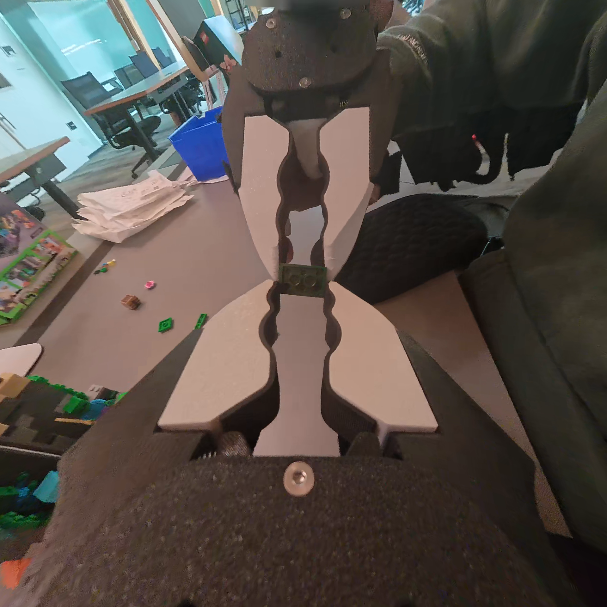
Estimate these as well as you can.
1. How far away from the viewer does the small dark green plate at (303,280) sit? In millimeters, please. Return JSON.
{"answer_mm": 132}
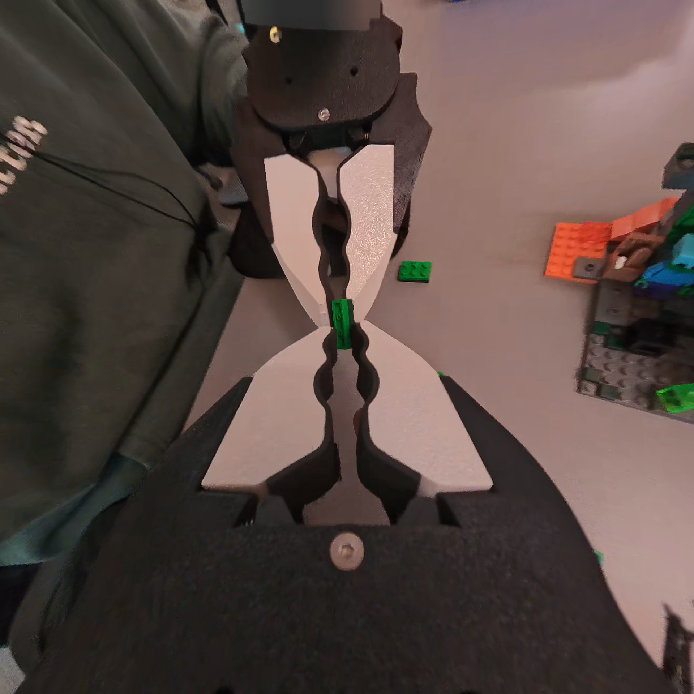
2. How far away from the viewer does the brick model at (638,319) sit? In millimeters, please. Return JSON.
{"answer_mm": 166}
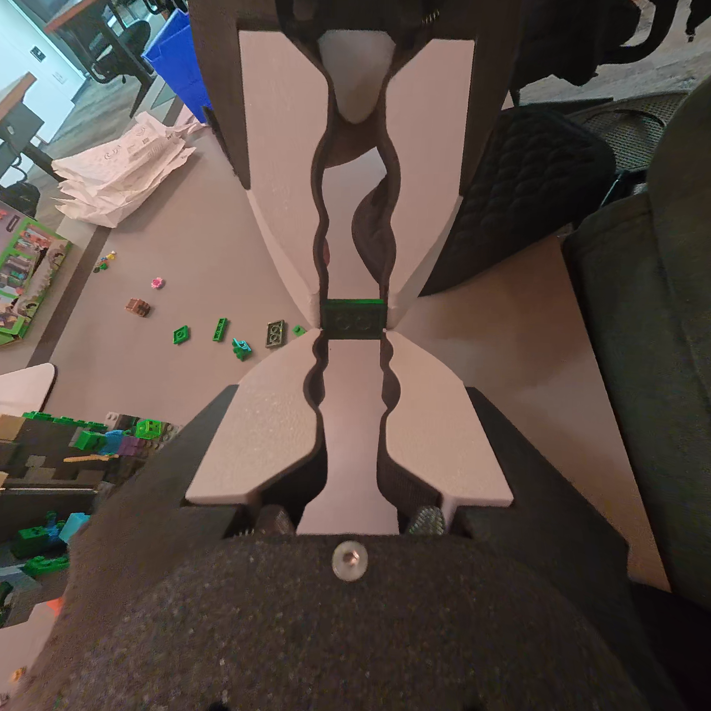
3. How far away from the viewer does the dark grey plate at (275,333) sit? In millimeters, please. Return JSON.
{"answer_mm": 259}
